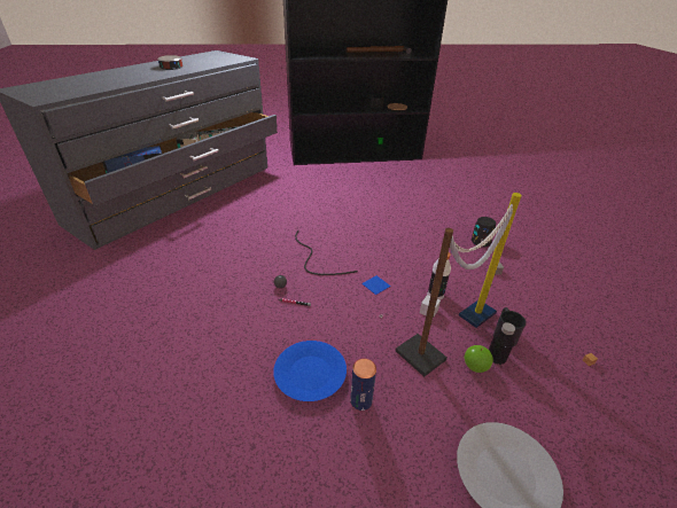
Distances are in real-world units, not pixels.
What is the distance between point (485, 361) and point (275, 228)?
907 mm

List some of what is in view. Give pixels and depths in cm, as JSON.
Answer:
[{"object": "bottle", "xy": [503, 343], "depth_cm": 101.4}, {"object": "can", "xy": [363, 384], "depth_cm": 87.6}, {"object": "plate", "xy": [310, 370], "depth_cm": 102.4}]

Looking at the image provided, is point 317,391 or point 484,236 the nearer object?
point 317,391

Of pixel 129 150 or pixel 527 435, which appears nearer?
pixel 527 435

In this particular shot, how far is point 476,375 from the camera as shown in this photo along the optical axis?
103.0cm

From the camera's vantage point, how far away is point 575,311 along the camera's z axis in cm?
122.7

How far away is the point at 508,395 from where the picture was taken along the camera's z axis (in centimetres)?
98.6

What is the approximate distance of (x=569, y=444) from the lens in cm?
89.0

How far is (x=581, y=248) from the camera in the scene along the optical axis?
1497 millimetres

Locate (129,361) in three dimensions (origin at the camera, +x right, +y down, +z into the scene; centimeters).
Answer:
(-54.7, 28.2, 103.7)

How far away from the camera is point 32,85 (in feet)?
4.21

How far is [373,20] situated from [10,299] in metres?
1.87

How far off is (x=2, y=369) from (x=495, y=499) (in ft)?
3.94

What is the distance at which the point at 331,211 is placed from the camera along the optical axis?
1.67 meters

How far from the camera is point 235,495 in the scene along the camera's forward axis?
2.588 feet

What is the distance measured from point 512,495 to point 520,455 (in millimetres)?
92

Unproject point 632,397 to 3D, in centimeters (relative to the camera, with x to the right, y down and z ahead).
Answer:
(73.2, 35.7, 98.9)
